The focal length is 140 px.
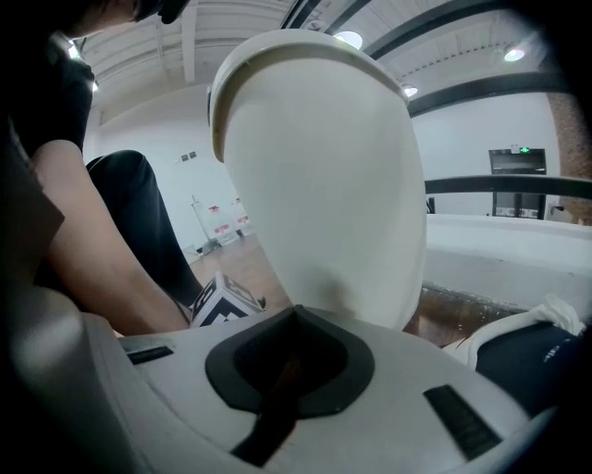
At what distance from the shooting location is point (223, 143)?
14.6 centimetres

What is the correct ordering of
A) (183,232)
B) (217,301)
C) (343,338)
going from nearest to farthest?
(343,338), (217,301), (183,232)

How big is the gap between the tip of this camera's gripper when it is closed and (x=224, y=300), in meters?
0.07

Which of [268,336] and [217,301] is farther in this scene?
[217,301]

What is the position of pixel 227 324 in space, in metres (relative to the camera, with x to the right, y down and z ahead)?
(-0.044, 0.056, 0.074)

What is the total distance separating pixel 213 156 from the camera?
1.95m

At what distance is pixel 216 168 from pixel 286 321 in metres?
2.60

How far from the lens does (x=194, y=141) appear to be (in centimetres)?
176.7

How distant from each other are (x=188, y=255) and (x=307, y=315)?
7.597 feet

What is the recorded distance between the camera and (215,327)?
70mm

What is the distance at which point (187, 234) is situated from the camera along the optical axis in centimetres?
190.5

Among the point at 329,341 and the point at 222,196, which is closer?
the point at 329,341

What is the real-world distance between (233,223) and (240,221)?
125mm

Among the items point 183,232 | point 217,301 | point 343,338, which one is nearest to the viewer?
point 343,338

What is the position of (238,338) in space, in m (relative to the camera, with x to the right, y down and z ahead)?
(-0.031, 0.054, 0.061)

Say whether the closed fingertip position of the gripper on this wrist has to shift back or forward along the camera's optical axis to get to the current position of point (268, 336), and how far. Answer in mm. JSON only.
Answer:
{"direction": "back", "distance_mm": 33}

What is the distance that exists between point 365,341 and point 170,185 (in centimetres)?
275.5

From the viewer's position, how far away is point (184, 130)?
5.392 ft

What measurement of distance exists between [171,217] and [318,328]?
8.634ft

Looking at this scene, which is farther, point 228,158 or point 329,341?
point 228,158

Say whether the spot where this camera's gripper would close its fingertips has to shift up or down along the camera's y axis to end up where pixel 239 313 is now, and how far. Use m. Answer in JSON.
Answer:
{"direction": "down", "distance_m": 0.029}

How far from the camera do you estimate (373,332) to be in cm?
6.3

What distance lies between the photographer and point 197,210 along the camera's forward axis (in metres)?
1.95

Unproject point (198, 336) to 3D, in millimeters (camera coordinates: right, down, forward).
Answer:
(-54, 56, 58)

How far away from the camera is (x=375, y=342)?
0.179 ft

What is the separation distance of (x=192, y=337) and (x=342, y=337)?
81mm

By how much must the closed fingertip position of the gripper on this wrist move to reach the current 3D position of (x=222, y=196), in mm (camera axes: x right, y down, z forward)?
(-1201, -687, 1988)
